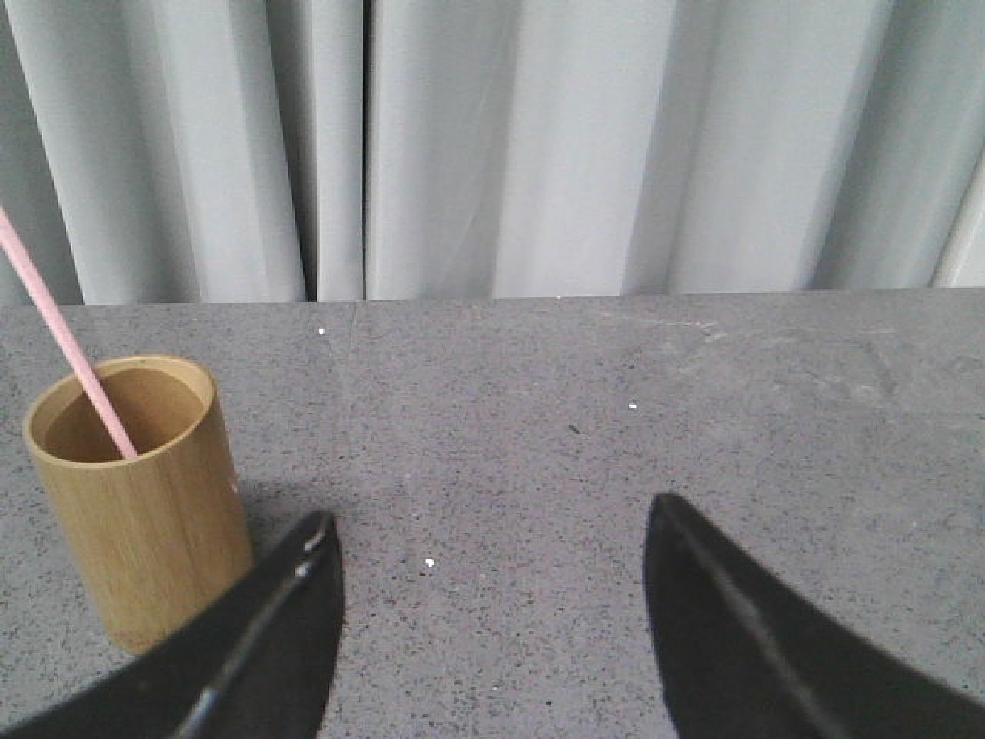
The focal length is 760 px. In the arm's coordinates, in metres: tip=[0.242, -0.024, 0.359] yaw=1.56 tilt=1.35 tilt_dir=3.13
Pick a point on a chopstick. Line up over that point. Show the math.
Chopstick: at (63, 342)
Going straight down, the gripper lands: below the image
Gap right in the image ~ -0.199 m
Gap up in the image ~ 0.217 m
Image right, in the arm's axes = (cos(yaw), sin(yaw)) = (cos(1.56), sin(1.56)) = (0.011, 1.000)
Image up, in the arm's axes = (-sin(yaw), cos(yaw)) = (-1.000, 0.011)
Move = gap right * image right + gap up * image up = -0.199 * (0.011, 1.000) + 0.217 * (-1.000, 0.011) = (-0.219, -0.197) m
New position = tip + move = (0.242, -0.024) + (-0.219, -0.197) = (0.023, -0.221) m
Length of the move = sqrt((-0.219)**2 + (-0.197)**2) = 0.295 m
Already lined up (within 0.02 m)? 0.295 >= 0.02, so no
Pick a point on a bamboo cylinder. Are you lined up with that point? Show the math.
Bamboo cylinder: at (139, 501)
Going straight down, the gripper lands: below the image
Gap right in the image ~ -0.153 m
Gap up in the image ~ 0.153 m
Image right, in the arm's axes = (cos(yaw), sin(yaw)) = (cos(1.56), sin(1.56)) = (0.011, 1.000)
Image up, in the arm's axes = (-sin(yaw), cos(yaw)) = (-1.000, 0.011)
Move = gap right * image right + gap up * image up = -0.153 * (0.011, 1.000) + 0.153 * (-1.000, 0.011) = (-0.155, -0.151) m
New position = tip + move = (0.242, -0.024) + (-0.155, -0.151) = (0.087, -0.175) m
Length of the move = sqrt((-0.155)**2 + (-0.151)**2) = 0.216 m
Lined up (within 0.02 m)? 0.216 >= 0.02, so no
